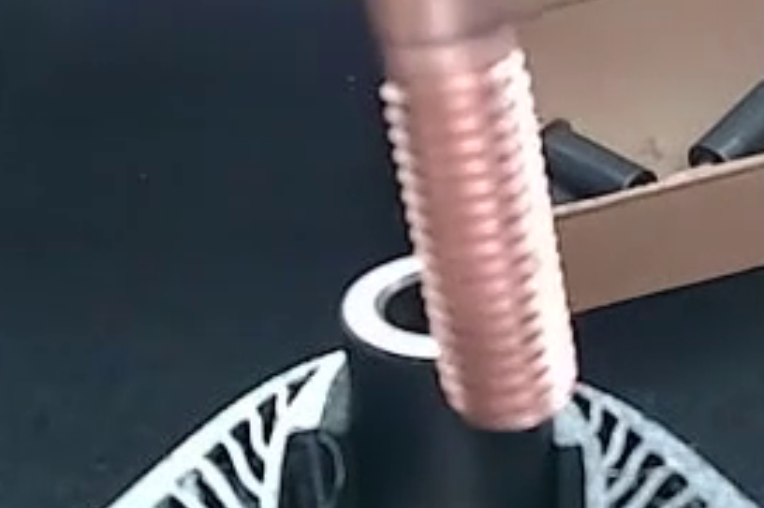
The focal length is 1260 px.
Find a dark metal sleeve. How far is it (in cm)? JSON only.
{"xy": [450, 495], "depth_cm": 11.2}
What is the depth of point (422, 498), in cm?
11.3
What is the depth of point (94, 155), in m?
0.46
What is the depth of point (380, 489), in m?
0.12
